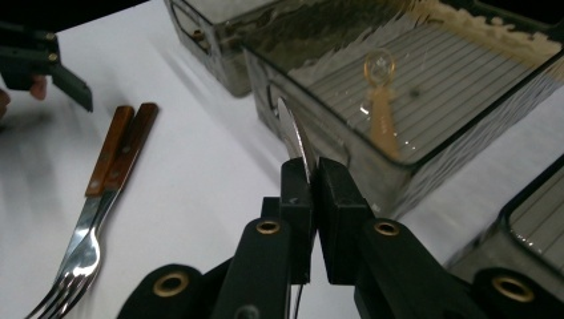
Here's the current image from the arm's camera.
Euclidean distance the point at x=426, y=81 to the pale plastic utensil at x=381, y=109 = 0.064 m
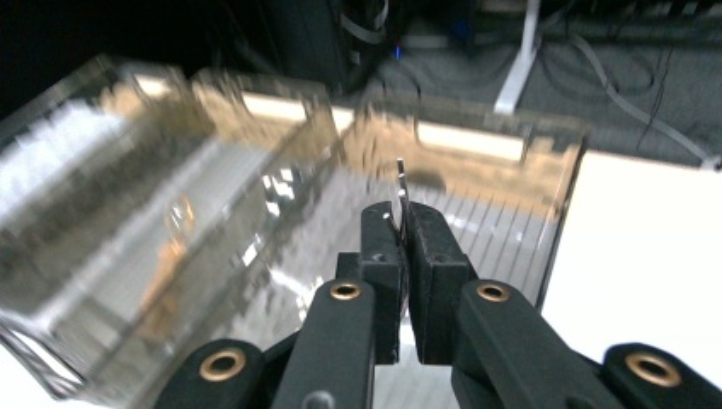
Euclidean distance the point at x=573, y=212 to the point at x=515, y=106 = 1.167 m
